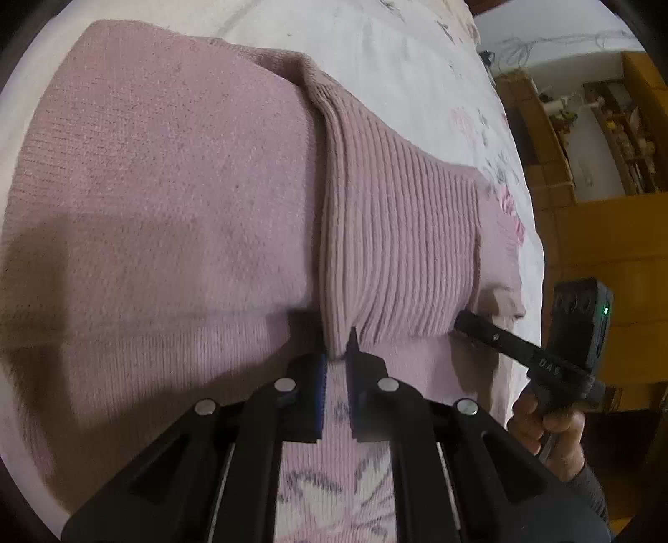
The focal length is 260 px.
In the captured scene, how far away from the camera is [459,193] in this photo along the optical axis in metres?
0.166

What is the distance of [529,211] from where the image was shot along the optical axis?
0.509 m

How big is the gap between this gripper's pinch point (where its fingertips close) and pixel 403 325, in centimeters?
4.0

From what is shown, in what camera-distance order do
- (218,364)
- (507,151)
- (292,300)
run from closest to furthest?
(218,364) → (292,300) → (507,151)

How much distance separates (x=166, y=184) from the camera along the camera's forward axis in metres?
0.079

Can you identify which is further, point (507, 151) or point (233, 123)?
point (507, 151)

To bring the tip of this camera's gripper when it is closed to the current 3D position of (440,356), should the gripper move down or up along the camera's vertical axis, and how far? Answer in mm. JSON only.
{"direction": "down", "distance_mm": 27}

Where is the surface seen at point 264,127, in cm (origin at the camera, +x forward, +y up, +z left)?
(10.5, 7.1, 3.5)

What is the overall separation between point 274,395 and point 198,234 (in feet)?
0.212

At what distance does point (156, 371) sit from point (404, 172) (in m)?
0.157

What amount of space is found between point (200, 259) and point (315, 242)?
0.052 m

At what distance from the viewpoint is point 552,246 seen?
115.7cm

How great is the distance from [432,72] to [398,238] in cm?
32.1

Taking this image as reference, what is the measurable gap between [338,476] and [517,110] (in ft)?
7.381

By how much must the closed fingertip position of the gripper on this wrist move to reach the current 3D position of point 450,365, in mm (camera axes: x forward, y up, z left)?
(45, -37, -89)

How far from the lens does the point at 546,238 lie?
3.909 feet

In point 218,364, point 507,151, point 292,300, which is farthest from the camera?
point 507,151

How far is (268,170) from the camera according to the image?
4.17 inches

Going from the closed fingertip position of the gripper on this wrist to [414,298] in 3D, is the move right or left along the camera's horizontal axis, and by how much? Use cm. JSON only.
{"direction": "right", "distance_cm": 4.4}

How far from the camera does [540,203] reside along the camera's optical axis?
1.227m

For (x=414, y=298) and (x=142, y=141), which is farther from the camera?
(x=414, y=298)

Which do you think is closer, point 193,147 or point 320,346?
point 193,147

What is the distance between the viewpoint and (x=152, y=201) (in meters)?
0.075

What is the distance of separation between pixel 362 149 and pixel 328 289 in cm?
7.5

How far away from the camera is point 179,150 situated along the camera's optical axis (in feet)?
0.269

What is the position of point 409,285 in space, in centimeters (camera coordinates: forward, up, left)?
(13.4, -0.6, -4.0)

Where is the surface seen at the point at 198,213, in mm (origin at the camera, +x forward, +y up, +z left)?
(87, 23, 54)
